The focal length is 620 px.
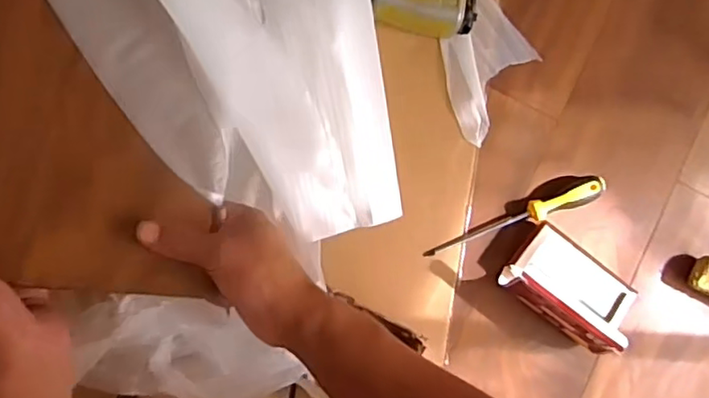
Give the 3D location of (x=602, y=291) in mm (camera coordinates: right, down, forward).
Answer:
(261, 97, 632)

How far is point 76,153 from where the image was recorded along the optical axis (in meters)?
0.482

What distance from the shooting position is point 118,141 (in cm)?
48.8

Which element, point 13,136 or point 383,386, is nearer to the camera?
point 383,386

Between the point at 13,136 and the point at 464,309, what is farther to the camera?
the point at 464,309

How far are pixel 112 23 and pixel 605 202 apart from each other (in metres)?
0.508

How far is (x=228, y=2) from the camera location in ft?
1.670

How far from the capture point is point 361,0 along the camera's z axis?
54.2cm

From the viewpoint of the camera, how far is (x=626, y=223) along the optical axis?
0.658m

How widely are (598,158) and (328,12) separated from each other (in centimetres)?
34.6

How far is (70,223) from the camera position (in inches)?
18.43

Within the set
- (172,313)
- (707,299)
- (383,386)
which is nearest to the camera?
(383,386)

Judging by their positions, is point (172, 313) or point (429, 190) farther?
point (429, 190)

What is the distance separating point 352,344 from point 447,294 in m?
0.241

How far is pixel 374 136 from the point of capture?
547 millimetres

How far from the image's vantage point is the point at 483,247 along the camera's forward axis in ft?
2.178

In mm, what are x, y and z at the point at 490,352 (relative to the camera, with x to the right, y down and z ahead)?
(146, 165, 653)

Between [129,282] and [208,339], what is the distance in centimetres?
7.5

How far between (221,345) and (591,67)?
48.7 cm

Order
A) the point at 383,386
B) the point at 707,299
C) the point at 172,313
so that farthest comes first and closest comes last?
the point at 707,299, the point at 172,313, the point at 383,386

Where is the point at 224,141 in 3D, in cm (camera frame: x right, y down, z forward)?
(-10.0, -4.4, 50.1)

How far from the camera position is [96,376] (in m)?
0.504

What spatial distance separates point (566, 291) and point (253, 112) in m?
0.357
